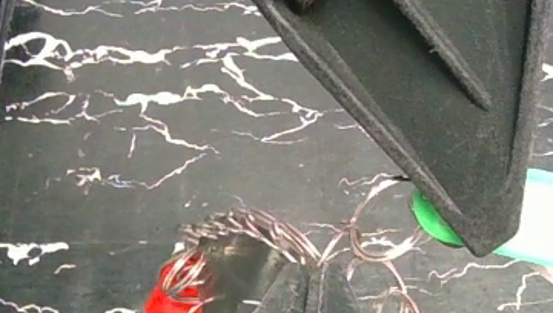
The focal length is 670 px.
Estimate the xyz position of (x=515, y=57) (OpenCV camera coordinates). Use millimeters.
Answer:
(51, -21, 139)

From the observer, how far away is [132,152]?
36.6 cm

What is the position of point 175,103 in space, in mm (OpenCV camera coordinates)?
(-56, -30, 389)

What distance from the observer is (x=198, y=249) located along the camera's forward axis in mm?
330

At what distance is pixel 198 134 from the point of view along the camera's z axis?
37.7 cm

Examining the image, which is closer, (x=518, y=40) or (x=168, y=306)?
(x=518, y=40)

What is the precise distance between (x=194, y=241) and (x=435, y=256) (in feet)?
0.409

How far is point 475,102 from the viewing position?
0.469 feet

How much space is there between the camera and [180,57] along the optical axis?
411 millimetres

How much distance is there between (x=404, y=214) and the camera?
35.7 centimetres

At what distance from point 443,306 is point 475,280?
0.025 m

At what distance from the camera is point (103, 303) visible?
0.313 m

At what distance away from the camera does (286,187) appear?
1.184 ft

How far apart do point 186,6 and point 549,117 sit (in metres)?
0.241

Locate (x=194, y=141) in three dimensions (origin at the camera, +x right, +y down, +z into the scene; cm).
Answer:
(-4.4, -0.8, 37.4)

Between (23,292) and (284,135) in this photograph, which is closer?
(23,292)

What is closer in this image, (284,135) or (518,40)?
(518,40)

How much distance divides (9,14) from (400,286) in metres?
0.280

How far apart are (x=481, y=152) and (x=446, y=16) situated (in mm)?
31

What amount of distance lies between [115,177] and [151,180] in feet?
0.059

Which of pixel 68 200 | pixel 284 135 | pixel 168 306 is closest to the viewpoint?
pixel 168 306

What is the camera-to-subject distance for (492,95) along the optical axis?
142 mm

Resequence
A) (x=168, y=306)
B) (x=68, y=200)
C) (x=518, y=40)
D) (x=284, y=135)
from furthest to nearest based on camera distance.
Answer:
(x=284, y=135), (x=68, y=200), (x=168, y=306), (x=518, y=40)
